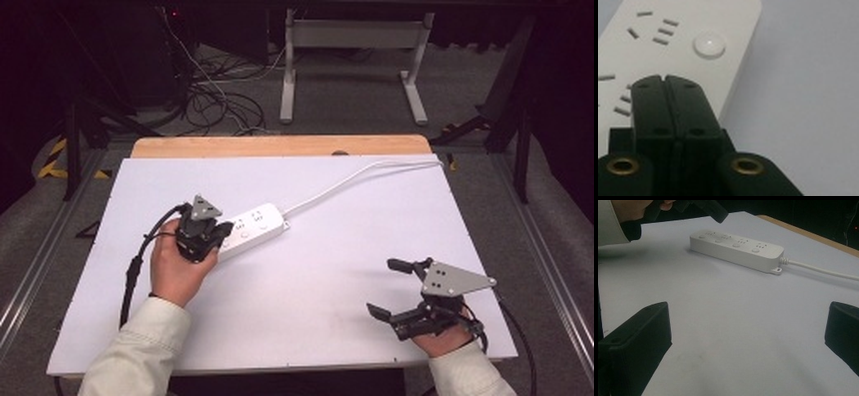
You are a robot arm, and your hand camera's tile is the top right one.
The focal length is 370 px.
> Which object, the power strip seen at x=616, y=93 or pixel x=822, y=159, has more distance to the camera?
pixel x=822, y=159
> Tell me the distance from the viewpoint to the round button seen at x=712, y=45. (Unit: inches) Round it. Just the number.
7
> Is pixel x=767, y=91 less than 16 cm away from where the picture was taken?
no
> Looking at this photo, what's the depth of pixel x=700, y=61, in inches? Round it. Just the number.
7
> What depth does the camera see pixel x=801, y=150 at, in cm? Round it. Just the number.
20
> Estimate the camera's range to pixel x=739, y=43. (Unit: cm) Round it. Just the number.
19
